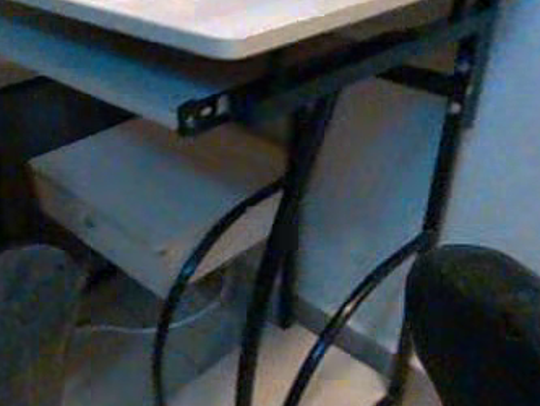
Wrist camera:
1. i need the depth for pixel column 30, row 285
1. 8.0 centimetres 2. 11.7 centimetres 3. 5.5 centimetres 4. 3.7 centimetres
1.
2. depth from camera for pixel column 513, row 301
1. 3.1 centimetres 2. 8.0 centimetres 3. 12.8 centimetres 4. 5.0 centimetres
2.
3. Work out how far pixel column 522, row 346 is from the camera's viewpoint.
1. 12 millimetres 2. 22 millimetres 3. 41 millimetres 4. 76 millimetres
4.
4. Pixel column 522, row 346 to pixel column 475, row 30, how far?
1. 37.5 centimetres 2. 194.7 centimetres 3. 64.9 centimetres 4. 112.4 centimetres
3.
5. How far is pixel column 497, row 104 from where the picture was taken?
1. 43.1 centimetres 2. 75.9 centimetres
2.
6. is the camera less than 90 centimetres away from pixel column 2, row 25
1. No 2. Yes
2.
